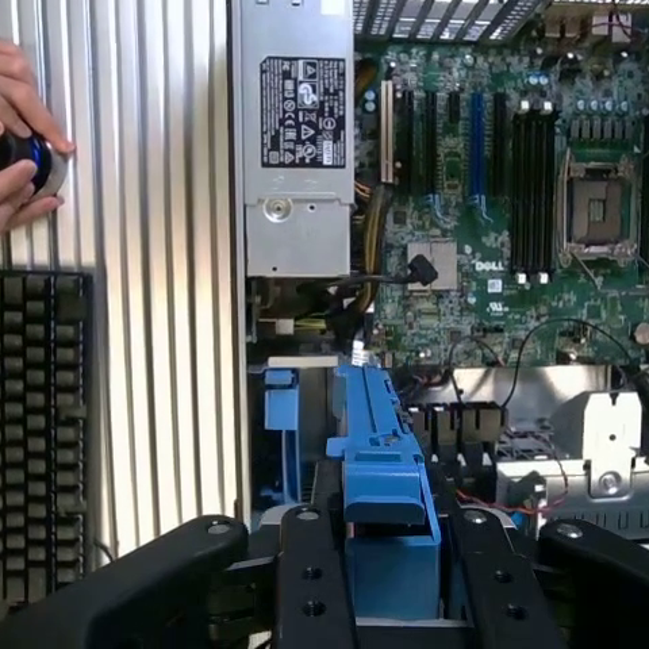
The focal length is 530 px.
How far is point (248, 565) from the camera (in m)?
0.099
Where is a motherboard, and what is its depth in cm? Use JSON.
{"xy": [544, 208], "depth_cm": 48.3}
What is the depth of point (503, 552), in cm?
9.5
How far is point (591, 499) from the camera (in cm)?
42.9
